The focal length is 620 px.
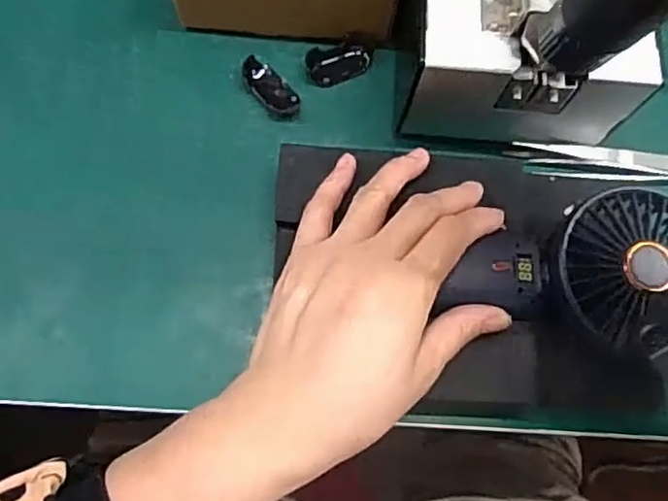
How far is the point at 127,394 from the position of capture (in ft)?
1.108

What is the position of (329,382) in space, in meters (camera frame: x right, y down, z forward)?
(-0.002, 0.057, 0.268)

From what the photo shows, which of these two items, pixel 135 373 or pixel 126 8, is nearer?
pixel 135 373

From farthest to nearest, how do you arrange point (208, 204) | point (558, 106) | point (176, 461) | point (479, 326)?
point (208, 204) → point (558, 106) → point (479, 326) → point (176, 461)

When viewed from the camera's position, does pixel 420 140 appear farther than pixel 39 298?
Yes

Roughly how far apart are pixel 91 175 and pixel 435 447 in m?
0.445

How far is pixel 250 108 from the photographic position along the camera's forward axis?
388 mm

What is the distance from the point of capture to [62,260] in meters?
0.361

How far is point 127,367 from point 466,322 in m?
0.184

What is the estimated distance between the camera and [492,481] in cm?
62.5

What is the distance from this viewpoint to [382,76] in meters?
0.395

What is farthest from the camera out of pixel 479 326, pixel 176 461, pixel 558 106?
pixel 558 106

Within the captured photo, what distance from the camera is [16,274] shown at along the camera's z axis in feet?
1.169

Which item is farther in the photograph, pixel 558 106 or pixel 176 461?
pixel 558 106

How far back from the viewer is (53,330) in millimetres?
344

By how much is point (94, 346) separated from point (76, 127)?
14.3cm

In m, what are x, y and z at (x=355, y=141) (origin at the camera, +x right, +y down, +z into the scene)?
(0.014, -0.069, 0.390)

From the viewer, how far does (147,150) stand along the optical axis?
39.0 cm

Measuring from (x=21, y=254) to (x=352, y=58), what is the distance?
0.232 m

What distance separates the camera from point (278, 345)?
0.285 metres

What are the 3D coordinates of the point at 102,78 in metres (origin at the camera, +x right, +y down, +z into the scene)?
(-0.150, -0.112, 0.403)

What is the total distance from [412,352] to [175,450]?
4.36 inches

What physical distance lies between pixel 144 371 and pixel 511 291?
0.660 feet
